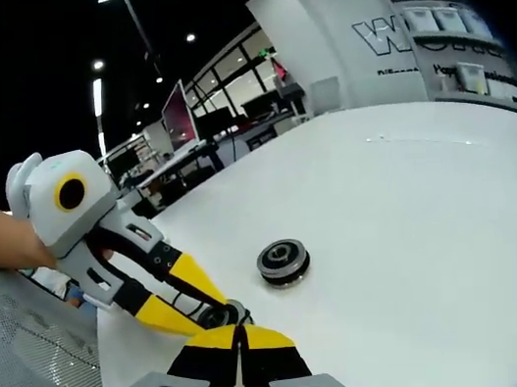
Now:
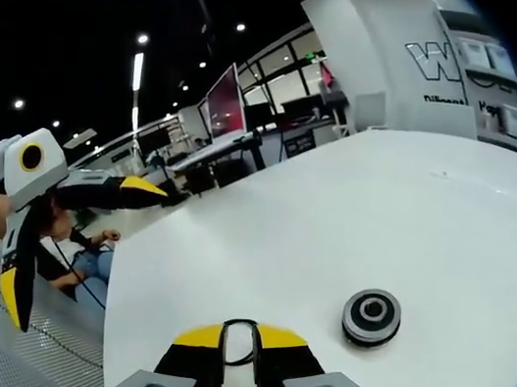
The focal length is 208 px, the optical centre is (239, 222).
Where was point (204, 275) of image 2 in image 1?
hidden
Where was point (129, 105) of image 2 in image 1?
[94, 131]
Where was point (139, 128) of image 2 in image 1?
[108, 153]
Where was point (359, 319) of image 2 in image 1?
[268, 263]
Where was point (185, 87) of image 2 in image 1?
[146, 105]
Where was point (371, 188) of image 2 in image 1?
[307, 166]
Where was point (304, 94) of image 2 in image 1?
[261, 92]
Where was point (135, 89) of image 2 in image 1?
[98, 115]
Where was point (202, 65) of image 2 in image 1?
[159, 80]
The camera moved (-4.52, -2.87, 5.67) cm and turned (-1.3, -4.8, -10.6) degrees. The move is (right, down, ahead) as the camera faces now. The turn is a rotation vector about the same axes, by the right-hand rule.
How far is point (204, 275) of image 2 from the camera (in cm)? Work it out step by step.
In image 1: hidden, so can't triangulate
Depth by eye ≈ 23.7 cm
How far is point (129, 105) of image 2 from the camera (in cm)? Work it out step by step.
In image 1: (94, 131)
Lens distortion: too large to triangulate
Depth by eye ≈ 343.4 cm
